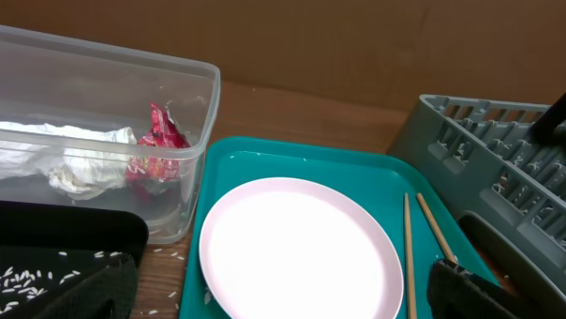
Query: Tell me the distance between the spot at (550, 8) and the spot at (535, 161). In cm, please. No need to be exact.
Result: 30 cm.
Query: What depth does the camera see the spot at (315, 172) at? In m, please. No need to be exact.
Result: 0.41 m.
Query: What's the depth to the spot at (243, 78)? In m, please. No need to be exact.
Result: 0.60 m.
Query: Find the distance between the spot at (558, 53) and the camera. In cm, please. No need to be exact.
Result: 61 cm.
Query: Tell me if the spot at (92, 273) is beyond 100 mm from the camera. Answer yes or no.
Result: No.
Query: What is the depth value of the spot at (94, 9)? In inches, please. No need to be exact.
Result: 20 in.
